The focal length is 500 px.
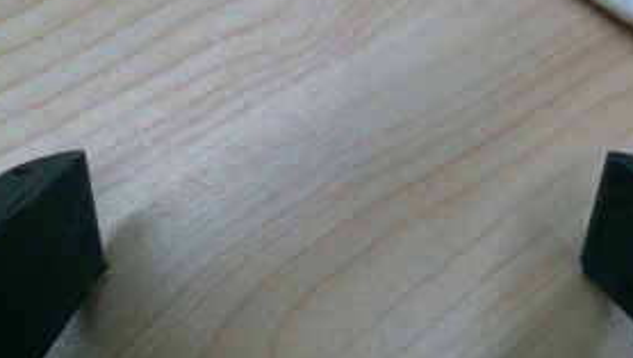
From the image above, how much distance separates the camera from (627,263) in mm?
75

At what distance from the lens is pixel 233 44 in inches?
4.46

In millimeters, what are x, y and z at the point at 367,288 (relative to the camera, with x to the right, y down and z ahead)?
(10, 21, 93)

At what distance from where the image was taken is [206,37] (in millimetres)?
114

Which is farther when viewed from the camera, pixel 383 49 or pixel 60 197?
pixel 383 49

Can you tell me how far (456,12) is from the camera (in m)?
0.119

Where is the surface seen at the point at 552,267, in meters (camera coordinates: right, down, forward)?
(0.045, 0.017, 0.095)

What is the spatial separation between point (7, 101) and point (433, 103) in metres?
0.093

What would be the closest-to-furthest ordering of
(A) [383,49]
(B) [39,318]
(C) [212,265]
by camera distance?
(B) [39,318] < (C) [212,265] < (A) [383,49]

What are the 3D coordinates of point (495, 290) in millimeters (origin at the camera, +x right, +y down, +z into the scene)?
(34, 21, 93)

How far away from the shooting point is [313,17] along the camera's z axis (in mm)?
117

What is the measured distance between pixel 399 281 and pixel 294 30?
0.202 ft

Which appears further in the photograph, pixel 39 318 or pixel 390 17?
pixel 390 17

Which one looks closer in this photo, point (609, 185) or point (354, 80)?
point (609, 185)

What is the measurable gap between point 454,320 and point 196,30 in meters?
0.084

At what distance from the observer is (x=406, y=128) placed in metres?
0.106

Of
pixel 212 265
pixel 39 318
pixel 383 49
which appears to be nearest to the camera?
pixel 39 318

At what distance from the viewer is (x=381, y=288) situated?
93 millimetres

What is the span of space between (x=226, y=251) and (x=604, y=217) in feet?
0.215

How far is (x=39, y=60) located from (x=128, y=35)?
20mm

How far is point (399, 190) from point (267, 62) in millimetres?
41

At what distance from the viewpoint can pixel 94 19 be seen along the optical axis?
0.377 ft

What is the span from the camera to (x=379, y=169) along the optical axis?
0.102 meters
